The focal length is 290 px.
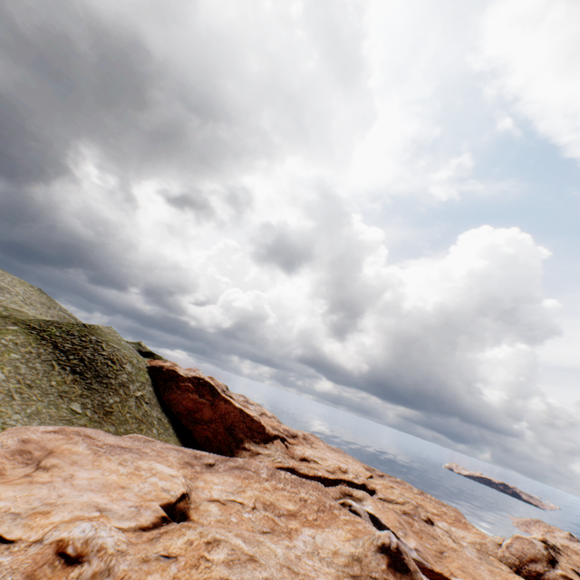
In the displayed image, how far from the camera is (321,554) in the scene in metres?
24.1

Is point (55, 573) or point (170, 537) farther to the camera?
point (170, 537)

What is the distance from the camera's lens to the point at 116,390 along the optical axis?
36.7 metres

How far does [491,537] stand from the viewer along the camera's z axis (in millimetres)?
50406

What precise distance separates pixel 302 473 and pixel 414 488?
36.9 m

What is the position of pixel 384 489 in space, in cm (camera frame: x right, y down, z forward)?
(1513, 3193, 4634)

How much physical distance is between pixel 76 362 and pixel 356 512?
37578 millimetres

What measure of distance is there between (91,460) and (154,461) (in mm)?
5428

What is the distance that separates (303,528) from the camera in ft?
87.1

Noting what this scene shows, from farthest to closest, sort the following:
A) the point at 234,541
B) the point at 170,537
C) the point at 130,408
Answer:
the point at 130,408 → the point at 234,541 → the point at 170,537

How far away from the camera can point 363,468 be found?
64.8 meters

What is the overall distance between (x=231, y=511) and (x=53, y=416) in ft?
63.1

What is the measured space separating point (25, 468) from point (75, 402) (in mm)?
12617

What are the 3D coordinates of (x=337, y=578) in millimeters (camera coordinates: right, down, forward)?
(3594, 21804, 21906)

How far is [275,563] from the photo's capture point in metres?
19.0

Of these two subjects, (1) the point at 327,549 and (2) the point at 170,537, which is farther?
(1) the point at 327,549

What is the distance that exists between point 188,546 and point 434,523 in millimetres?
44482

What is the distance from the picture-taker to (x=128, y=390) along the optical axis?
3850 centimetres

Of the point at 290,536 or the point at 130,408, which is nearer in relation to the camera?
the point at 290,536

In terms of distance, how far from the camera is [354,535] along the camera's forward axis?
27969mm

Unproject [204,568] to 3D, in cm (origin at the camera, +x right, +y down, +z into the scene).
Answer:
(-439, 1429, 1488)

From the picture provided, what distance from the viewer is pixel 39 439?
73.6ft

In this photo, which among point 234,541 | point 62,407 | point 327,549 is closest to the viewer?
point 234,541
